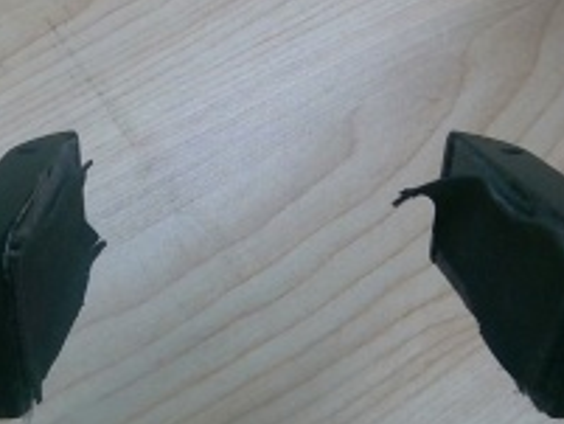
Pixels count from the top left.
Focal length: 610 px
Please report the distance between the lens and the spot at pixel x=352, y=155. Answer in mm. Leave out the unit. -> 206
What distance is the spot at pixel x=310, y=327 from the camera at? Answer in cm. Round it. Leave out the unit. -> 18
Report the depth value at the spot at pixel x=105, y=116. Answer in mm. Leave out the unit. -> 201
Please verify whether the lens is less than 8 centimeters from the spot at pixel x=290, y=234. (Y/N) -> N
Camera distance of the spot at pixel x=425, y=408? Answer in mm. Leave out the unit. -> 178
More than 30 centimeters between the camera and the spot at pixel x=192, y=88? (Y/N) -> N
